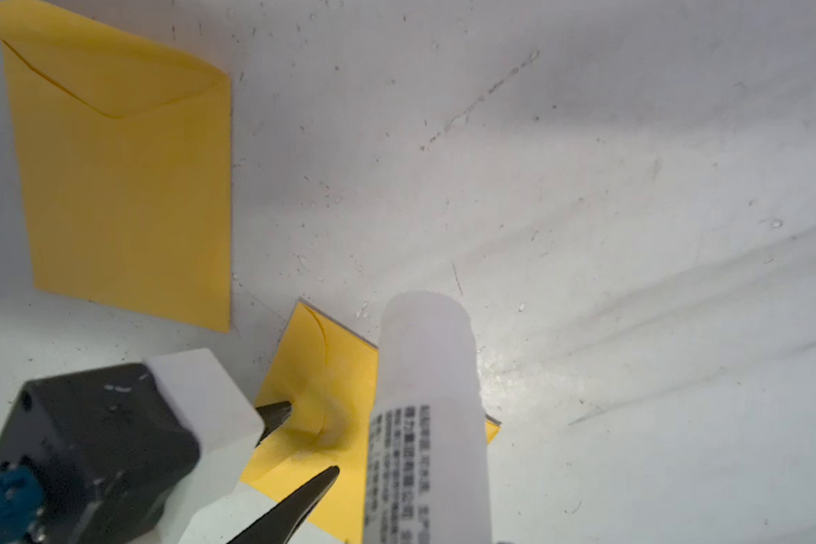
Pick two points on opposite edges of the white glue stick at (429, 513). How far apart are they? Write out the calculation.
Actual span ≈ 2.2 cm
Edges: (365, 513), (489, 513)
Apparent span = 489 - 365 = 124 px
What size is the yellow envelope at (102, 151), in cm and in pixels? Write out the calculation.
Actual span ≈ 12.1 cm
Edges: (102, 24), (104, 303)
Apparent span = √((104 - 102)² + (303 - 24)²) = 279 px
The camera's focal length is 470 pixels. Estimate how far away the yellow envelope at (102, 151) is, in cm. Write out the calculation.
Distance = focal length · actual span / apparent span = 470 · 12.1 / 279 = 20.4 cm
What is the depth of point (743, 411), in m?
0.202
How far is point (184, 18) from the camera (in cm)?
19.2
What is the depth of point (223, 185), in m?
0.211
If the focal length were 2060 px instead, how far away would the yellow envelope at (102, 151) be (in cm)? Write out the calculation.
Distance = focal length · actual span / apparent span = 2060 · 12.1 / 279 = 89.3 cm
